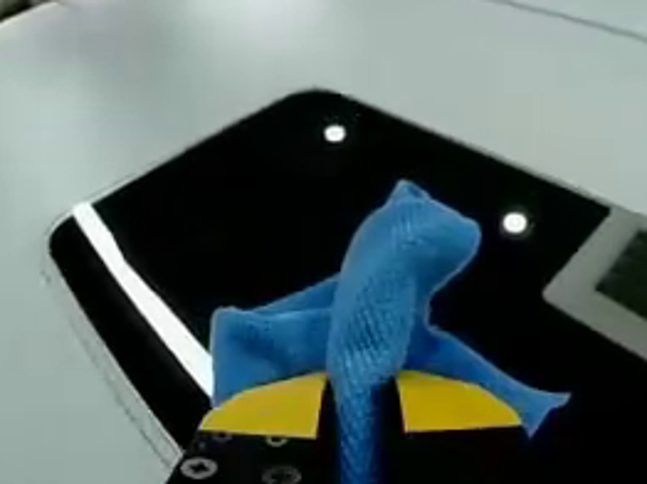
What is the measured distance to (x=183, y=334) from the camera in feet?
0.518

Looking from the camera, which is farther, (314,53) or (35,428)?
(314,53)

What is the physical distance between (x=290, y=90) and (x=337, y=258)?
14.0 cm

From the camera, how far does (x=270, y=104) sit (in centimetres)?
26.0

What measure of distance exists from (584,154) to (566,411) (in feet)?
0.425

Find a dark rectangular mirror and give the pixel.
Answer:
[253, 233]

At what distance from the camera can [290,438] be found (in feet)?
0.280

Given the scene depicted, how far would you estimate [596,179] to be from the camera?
19.4cm

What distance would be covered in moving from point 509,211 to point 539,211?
11 millimetres

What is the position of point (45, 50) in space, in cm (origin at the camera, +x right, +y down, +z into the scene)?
(-25.9, -16.6, 40.9)

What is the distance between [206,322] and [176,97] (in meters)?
0.179

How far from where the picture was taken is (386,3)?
0.379 meters

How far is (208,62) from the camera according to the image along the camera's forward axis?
328 millimetres

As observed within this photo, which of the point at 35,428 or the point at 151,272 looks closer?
the point at 35,428

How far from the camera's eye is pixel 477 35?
0.314m

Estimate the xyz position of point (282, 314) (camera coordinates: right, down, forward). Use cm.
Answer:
(-1.1, 2.1, 14.6)

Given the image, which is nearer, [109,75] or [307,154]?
[307,154]

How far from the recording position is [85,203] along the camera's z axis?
0.215 m

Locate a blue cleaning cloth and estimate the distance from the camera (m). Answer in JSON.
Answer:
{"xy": [376, 295], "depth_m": 0.120}
